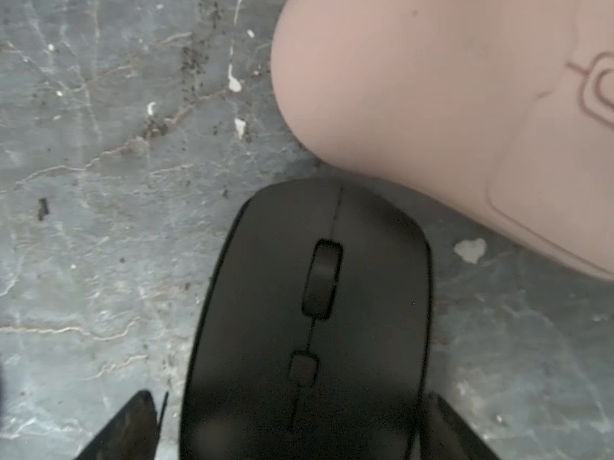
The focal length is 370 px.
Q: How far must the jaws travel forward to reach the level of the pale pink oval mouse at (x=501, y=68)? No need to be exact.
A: 11 millimetres
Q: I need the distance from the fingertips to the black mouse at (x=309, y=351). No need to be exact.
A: 20 millimetres
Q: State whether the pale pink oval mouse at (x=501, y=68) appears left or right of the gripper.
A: right
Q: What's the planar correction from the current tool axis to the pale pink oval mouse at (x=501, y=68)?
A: right: 40 millimetres, up: 78 millimetres
